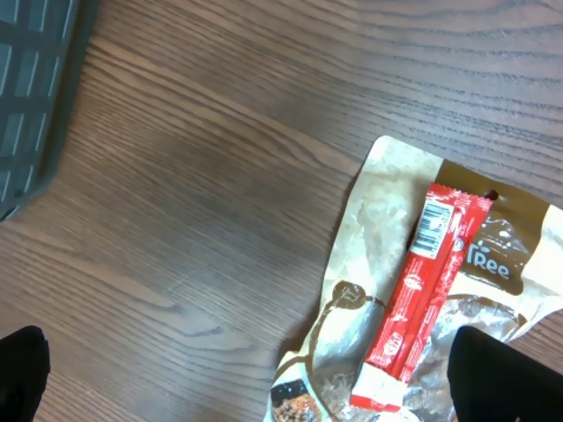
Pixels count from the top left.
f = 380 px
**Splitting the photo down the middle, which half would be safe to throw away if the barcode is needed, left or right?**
Left.

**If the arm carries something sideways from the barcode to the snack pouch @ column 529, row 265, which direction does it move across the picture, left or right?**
Right.

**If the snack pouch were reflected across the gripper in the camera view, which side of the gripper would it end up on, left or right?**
Left.

